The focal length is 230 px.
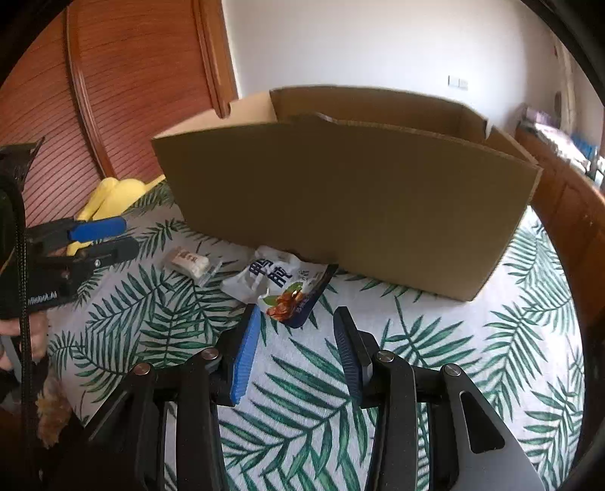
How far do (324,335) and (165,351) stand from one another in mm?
127

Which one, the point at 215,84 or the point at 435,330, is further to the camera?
the point at 215,84

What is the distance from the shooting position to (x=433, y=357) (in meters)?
0.127

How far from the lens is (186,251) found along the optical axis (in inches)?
8.38

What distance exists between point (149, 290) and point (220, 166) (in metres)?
0.144

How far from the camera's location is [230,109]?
25.8cm

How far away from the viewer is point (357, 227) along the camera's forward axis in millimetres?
150

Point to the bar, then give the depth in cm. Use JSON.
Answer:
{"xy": [187, 260], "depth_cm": 20.4}

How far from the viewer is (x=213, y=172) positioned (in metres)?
0.169

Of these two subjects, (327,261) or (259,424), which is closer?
(259,424)

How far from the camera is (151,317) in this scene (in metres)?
0.176

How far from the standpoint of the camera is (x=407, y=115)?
0.838ft

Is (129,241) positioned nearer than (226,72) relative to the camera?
Yes

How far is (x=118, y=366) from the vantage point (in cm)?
13.9

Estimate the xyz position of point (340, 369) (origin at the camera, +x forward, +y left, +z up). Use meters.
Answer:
(0.134, -0.028, -0.077)

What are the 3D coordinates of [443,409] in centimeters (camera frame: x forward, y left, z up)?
(5.1, -4.8, -5.2)

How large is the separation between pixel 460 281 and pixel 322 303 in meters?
0.108

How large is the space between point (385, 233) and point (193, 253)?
17.2 centimetres
